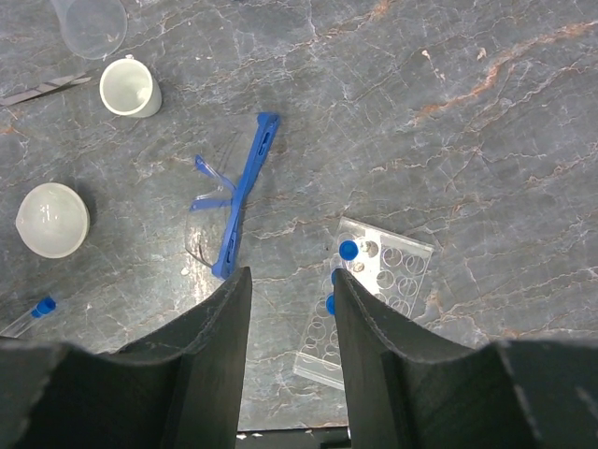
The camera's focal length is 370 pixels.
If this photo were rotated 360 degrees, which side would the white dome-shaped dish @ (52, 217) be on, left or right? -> Left
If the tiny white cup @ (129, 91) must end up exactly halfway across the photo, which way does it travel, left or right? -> Right
